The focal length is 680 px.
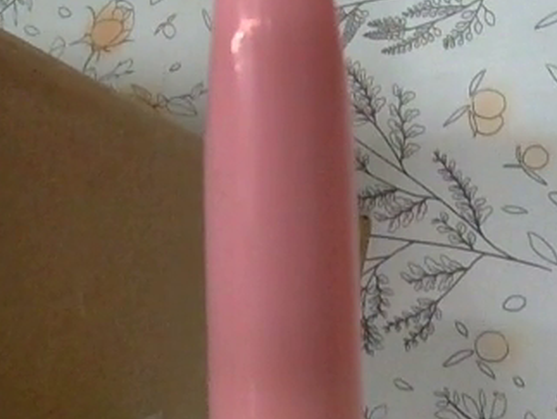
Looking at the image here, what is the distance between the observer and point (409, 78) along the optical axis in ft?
0.67

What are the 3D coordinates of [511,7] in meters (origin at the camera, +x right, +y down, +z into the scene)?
(0.068, -0.059, 0.197)

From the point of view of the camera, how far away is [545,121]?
0.627 ft

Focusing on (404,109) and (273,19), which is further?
(404,109)

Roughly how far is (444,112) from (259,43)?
0.16 meters

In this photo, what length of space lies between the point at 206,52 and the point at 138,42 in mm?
27

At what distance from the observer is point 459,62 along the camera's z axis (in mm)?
201

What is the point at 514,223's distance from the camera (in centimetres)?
19.2

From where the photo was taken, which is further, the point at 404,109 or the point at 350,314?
the point at 404,109

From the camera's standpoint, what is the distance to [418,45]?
0.672ft

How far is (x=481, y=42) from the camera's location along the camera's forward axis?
199mm

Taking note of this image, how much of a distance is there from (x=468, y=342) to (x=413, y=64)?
84mm

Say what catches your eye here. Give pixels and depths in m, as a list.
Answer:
- pink cutter (281,231): 0.054 m

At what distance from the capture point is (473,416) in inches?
7.55

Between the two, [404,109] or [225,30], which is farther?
[404,109]

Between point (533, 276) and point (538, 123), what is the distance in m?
0.04

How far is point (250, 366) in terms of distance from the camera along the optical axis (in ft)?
0.17

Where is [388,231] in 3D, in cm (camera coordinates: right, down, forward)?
(3.3, 0.7, 20.4)
